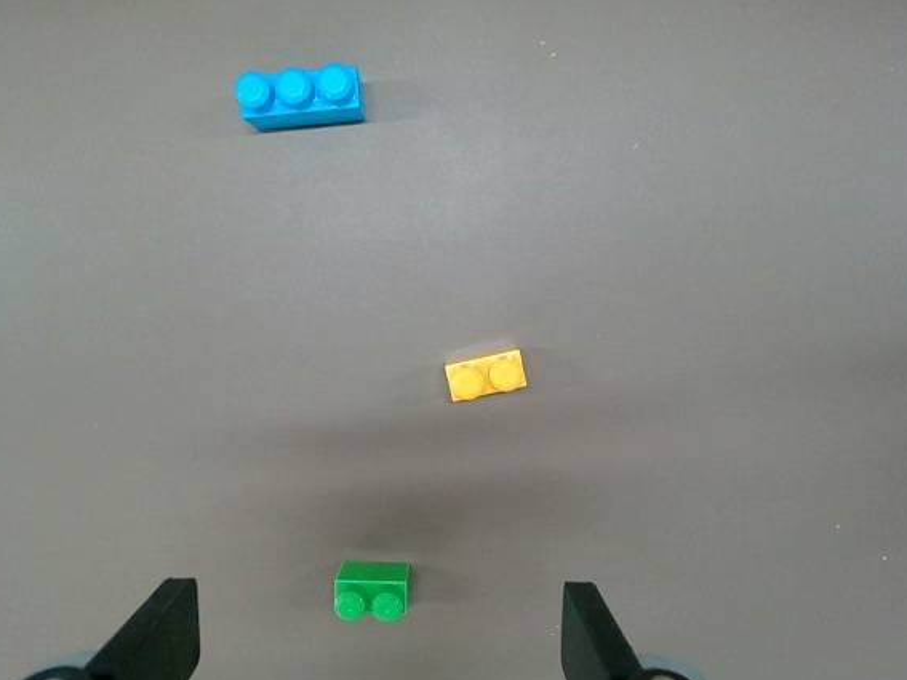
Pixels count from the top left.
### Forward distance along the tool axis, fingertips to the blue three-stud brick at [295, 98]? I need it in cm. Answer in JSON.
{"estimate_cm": 32.7}

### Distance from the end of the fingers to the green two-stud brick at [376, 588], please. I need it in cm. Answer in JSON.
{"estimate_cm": 38.9}

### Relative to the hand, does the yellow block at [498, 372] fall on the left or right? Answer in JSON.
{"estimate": "right"}

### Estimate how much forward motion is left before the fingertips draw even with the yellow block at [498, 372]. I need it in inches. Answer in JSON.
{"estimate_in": 13.2}

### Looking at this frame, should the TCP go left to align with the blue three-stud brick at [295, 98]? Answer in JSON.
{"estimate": true}

